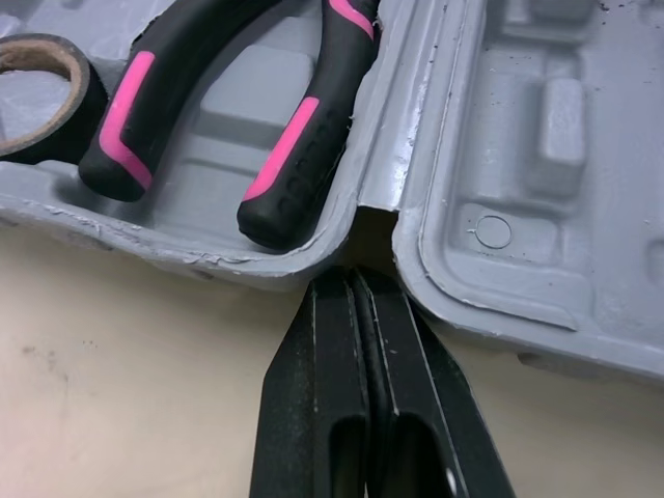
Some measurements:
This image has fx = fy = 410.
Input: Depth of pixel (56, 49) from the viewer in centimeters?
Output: 10.4 cm.
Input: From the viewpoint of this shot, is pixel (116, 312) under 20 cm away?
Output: Yes
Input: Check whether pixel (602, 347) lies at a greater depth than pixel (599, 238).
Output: No
